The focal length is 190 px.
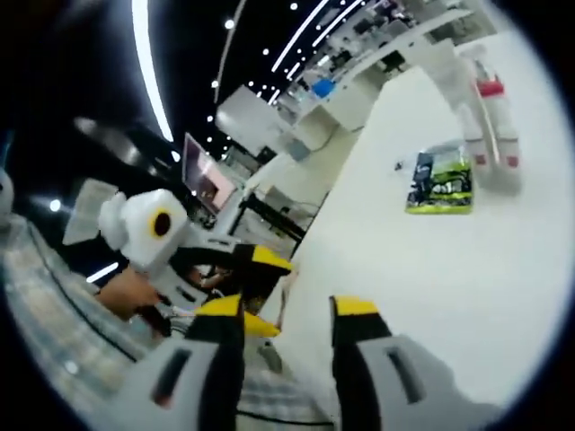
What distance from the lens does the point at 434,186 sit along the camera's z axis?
0.736 feet

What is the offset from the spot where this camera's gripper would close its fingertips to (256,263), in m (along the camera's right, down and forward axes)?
(-0.042, -0.007, 0.051)

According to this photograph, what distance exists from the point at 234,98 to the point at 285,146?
1.85 m

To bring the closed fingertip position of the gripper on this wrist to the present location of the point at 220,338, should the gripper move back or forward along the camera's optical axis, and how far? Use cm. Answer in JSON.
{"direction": "back", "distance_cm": 6.5}

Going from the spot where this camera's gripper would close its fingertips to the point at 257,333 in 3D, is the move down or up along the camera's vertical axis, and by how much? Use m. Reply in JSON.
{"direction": "down", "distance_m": 0.044}

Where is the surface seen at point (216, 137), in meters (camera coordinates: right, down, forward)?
(-2.061, -2.194, 4.802)

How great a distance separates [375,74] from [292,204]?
234.1 centimetres

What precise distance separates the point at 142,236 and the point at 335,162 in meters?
2.66

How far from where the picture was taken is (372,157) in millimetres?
439

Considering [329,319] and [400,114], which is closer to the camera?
[329,319]

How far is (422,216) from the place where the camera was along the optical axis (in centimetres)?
22.5

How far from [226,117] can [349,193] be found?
447.5 cm

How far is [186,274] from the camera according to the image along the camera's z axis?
178mm

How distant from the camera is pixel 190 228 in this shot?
19.0 cm

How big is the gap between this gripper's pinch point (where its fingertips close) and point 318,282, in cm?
22.4

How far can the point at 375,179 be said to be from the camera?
0.38 meters

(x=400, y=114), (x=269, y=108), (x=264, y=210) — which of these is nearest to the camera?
(x=400, y=114)

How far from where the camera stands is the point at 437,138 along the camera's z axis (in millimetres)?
260

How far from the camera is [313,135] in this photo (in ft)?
11.01

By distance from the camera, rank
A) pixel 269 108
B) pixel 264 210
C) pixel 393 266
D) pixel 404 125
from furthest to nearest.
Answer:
pixel 269 108
pixel 264 210
pixel 404 125
pixel 393 266

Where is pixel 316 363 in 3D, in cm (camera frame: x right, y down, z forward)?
(4.2, 22.0, 21.1)

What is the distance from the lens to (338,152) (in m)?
2.72

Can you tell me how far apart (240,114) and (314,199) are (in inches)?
127.59

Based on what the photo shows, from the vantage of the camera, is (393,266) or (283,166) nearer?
(393,266)

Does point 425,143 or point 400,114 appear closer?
point 425,143

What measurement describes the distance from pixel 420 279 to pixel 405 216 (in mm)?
111

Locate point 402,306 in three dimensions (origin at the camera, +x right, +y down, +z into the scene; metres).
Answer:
(0.139, 0.112, 0.176)
